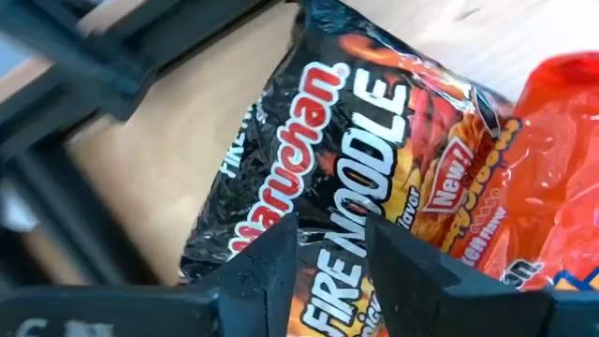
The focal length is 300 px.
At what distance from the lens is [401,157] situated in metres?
0.105

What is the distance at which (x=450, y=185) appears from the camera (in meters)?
0.109

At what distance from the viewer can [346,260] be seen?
0.370 feet

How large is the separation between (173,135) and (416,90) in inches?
4.19

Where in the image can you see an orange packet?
[552,160]

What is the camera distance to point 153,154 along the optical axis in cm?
14.4

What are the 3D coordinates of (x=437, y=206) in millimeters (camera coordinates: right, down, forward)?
(49, 13, 110)

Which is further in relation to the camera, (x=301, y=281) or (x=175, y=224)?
(x=175, y=224)

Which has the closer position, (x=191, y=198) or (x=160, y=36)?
(x=160, y=36)

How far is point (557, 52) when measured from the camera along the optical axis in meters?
0.122

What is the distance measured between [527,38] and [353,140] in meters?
0.087

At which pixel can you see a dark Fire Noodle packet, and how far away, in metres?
(346, 160), 0.106 metres

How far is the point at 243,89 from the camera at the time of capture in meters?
0.134

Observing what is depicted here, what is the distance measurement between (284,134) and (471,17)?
0.296 ft

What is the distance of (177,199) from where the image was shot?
0.149m

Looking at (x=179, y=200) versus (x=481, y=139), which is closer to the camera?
(x=481, y=139)

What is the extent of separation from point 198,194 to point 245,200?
0.144 feet

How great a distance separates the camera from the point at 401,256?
7.5 cm

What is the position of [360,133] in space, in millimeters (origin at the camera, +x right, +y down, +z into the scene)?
(20, -13, 104)
